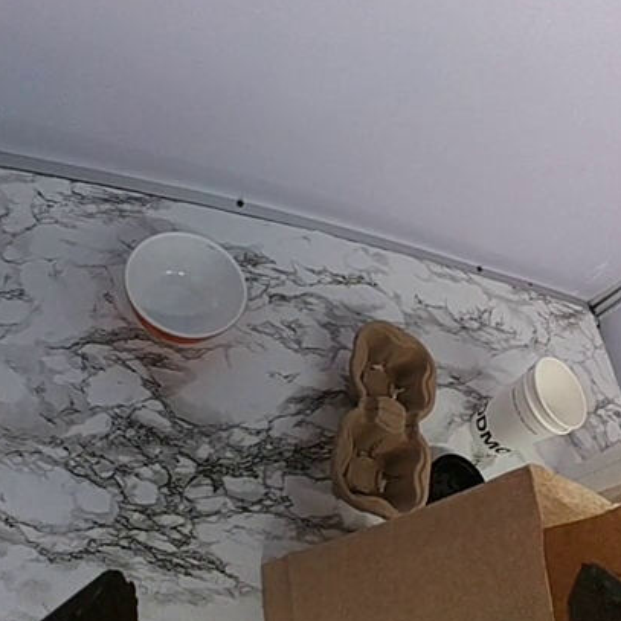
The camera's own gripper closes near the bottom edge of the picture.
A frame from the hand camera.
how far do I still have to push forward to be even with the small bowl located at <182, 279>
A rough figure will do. 16 inches
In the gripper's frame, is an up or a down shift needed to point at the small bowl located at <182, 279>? down
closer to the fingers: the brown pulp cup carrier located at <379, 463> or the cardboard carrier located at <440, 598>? the cardboard carrier
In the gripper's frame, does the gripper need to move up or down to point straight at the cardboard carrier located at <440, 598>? down
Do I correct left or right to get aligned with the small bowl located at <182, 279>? left
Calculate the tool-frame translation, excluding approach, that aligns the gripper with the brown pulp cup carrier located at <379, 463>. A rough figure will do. 1 inch right, then 10 inches down
